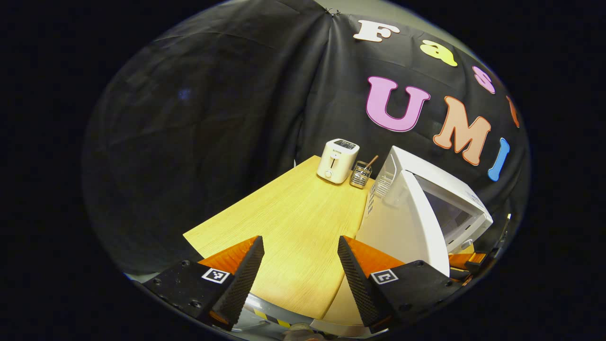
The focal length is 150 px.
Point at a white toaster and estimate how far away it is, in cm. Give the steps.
Pixel: (336, 160)
Opposite edges: (321, 155), (351, 166)
Apparent size = sqrt((351 - 321)^2 + (166 - 155)^2) = 32 px
Actual size ≈ 13.1 cm
Depth = focal length * actual size / apparent size = 150 * 13.1 / 32 = 61.4 cm
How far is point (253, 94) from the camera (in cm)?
45.7
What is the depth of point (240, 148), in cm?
54.3
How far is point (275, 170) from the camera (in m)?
0.915
